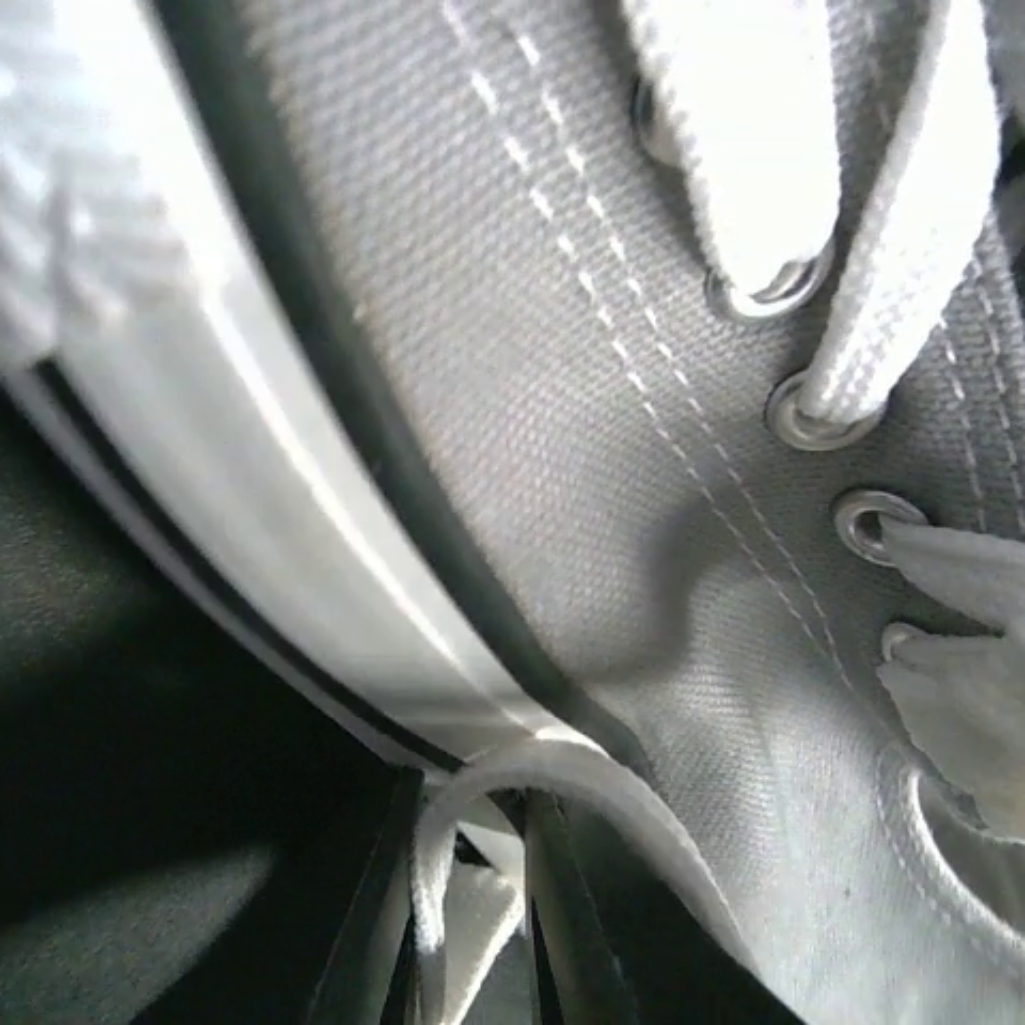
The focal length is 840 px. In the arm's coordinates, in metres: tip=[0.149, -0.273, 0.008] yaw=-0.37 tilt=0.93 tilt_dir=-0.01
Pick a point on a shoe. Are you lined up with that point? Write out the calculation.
Shoe: at (660, 468)
Spot straight below the gripper: (471, 808)
Error right in the picture ~ 0.006 m
Error up in the picture ~ 0.040 m
Picture right, in the arm's axes = (cos(yaw), sin(yaw)) = (cos(-0.37), sin(-0.37)) = (0.932, -0.362)
Picture up, in the arm's axes = (-sin(yaw), cos(yaw)) = (0.362, 0.932)
Move = error right * picture right + error up * picture up = 0.006 * (0.932, -0.362) + 0.040 * (0.362, 0.932) = (0.020, 0.035) m
Goal = tip + move = (0.149, -0.273) + (0.020, 0.035) = (0.169, -0.238) m
Length of the move = sqrt(0.020**2 + 0.035**2) = 0.040 m
Lined up (within 0.02 m)? 0.040 >= 0.02, so no
